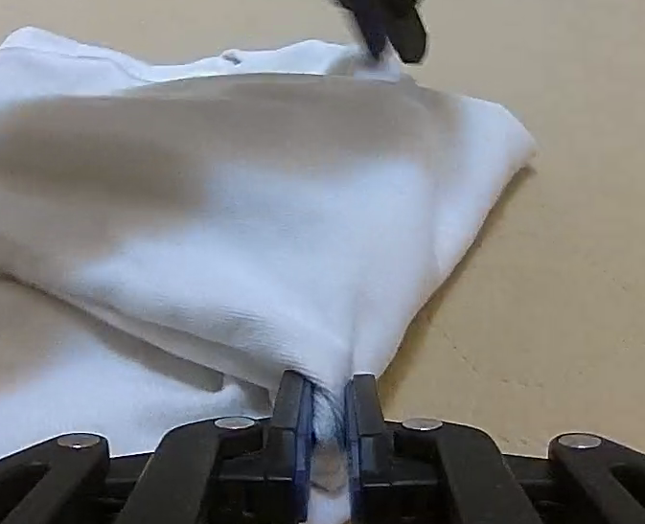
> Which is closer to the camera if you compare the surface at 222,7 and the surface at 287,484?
surface at 287,484
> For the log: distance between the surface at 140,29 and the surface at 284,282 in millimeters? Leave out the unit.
354
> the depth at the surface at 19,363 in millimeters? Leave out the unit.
186
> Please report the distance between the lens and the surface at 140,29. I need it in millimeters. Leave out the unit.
465
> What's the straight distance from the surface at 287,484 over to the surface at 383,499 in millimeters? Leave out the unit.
13
